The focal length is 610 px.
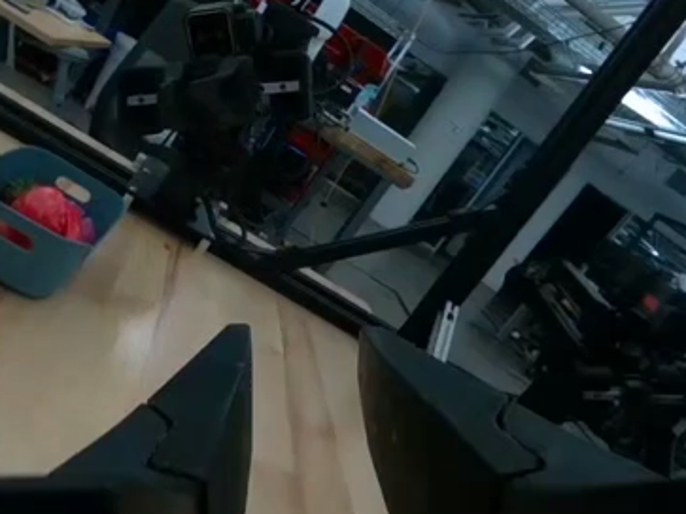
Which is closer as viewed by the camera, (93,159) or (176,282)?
(176,282)

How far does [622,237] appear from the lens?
5056mm

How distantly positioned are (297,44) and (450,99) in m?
4.63

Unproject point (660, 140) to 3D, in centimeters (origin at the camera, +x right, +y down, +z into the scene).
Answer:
(235.5, -87.6, 498.5)

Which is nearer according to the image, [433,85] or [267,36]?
[267,36]

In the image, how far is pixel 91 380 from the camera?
1.280 ft

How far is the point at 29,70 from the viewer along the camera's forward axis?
280.2 cm

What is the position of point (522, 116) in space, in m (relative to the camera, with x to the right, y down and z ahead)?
(1.391, -1.114, 5.087)

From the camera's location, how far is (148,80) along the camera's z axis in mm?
573

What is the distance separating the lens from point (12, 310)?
0.40m

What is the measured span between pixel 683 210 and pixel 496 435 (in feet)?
18.21

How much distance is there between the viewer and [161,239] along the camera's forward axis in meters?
0.69

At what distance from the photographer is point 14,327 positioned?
0.38 metres

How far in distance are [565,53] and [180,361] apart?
5.07 m

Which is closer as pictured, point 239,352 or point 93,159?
point 239,352

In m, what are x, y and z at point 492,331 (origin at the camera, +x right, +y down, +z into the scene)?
(1.259, 0.645, 5.542)

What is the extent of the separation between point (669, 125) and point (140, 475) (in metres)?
5.54

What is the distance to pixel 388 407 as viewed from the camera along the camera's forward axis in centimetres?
9.1

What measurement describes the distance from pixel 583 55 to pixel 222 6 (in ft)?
15.93

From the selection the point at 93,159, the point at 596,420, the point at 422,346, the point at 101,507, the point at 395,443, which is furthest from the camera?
the point at 596,420

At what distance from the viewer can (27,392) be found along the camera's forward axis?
342 millimetres

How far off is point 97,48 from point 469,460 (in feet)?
8.32

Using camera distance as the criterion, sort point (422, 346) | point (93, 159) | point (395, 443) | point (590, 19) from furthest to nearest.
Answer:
point (590, 19) > point (422, 346) > point (93, 159) > point (395, 443)
